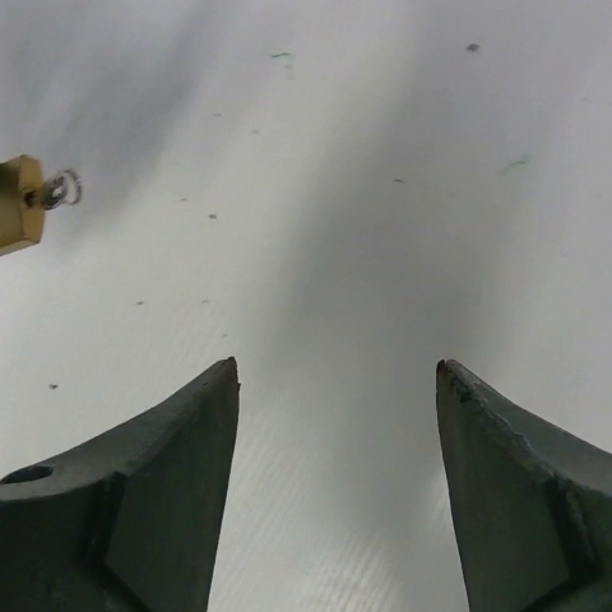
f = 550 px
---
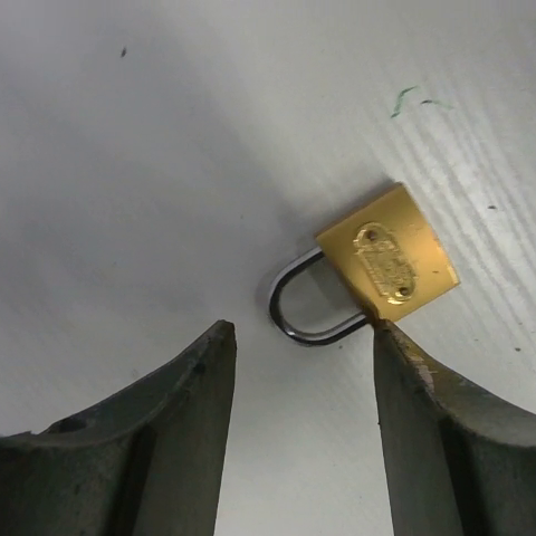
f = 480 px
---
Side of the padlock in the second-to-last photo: left.
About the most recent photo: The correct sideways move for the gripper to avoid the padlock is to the left.
